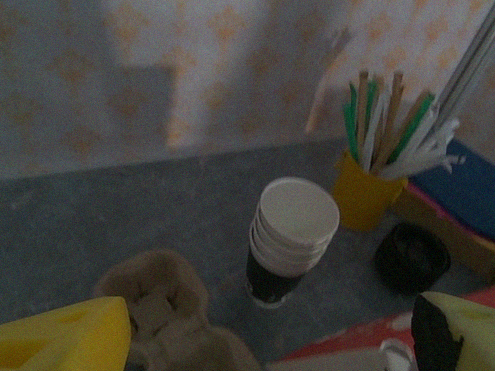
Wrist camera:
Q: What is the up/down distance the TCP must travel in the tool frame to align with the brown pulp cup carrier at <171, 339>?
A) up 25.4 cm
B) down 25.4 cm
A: B
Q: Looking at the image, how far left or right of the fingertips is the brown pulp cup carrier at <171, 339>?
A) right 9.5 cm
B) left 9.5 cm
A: B
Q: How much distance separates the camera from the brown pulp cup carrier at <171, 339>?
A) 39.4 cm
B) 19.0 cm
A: A
